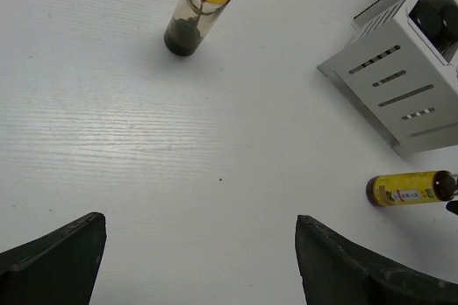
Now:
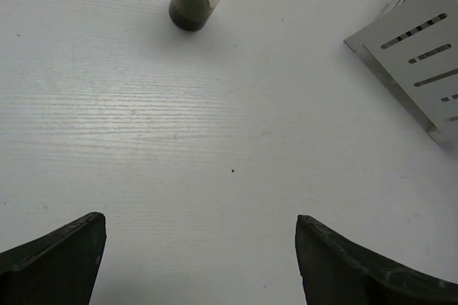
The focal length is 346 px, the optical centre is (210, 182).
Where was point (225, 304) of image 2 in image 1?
[214, 302]
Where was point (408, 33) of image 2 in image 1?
[370, 61]
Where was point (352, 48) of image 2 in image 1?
[324, 73]
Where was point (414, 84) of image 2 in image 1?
[378, 105]
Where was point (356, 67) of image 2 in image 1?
[328, 90]
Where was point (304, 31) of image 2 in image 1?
[282, 58]
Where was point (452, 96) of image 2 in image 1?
[410, 115]
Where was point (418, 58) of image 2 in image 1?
[380, 82]
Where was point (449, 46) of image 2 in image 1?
[404, 72]
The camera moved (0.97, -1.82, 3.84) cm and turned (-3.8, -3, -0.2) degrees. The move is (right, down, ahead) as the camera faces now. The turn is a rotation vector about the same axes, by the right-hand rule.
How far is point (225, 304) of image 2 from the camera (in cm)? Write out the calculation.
In image 1: (214, 302)
Lens distortion: small
With the camera's turn undone = (214, 302) rotated by (3.8, 3, 0.2) degrees = (232, 277)
Parallax in y = 277 - 304 = -27 px
Pixels from centre = 277 - 182 = 95 px
Depth = (focal length * move down - pixels from centre * move ahead) / parallax = (346 * (-1.82) - 95 * 3.84) / (-27) = (-629.72 - 364.8) / (-27) = -994.52 / (-27) = 36.8 cm
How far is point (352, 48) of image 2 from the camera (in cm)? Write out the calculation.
In image 1: (324, 73)
Lens distortion: small
With the camera's turn undone = (324, 73) rotated by (3.8, 3, 0.2) degrees = (348, 45)
Parallax in x = 348 - 352 = -4 px, too small to triangulate
Depth by eye ≈ 42.3 cm
